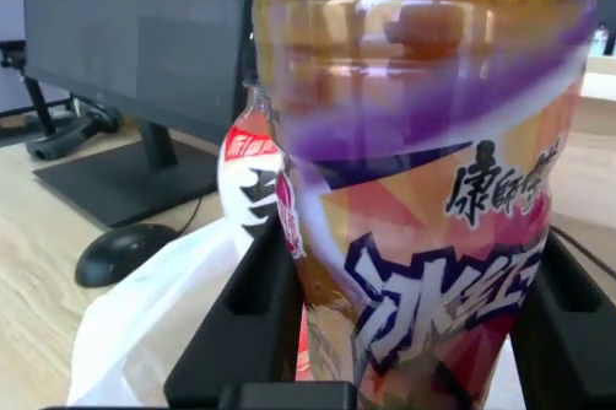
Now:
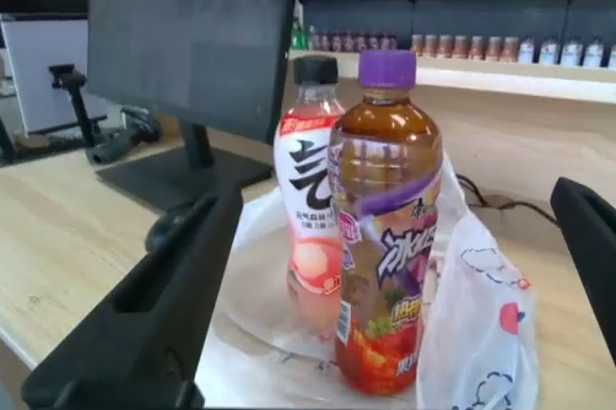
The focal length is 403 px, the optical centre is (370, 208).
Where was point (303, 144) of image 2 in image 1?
[260, 175]
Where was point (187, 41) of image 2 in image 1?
[133, 15]
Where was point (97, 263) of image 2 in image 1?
[11, 300]
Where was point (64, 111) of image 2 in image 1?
[15, 93]
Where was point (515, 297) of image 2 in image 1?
hidden
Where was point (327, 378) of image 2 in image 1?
out of view
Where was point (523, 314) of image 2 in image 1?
hidden
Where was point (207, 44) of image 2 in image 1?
[157, 20]
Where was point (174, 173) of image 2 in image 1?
[128, 175]
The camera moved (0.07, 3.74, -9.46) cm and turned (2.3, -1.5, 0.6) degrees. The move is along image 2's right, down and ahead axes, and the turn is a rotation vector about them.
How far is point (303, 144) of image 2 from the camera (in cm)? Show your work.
Same point in image 1: (260, 175)
Lens distortion: small
With the camera's turn undone = (260, 175) rotated by (-2.3, 1.5, -0.6) degrees = (271, 192)
Shift in y = 192 - 144 = 48 px
Pixels from centre = 192 - 208 = -16 px
Depth = (focal length · move down - pixels from centre · move ahead) / shift = (403 · 3.74 - (-16) · (-9.46)) / 48 = (1507.22 - 151.36) / 48 = 1355.86 / 48 = 28.2 cm
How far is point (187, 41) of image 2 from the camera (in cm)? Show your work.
Same point in image 1: (133, 15)
Lens distortion: small
With the camera's turn undone = (133, 15) rotated by (-2.3, 1.5, -0.6) degrees = (149, 40)
Shift in x = 149 - 187 = -38 px
Pixels from centre = 149 - 370 = -221 px
Depth = (focal length · move right - pixels from centre · move ahead) / shift = (403 · 0.07 - (-221) · (-9.46)) / (-38) = (28.21 - 2090.66) / (-38) = -2062.45 / (-38) = 54.3 cm
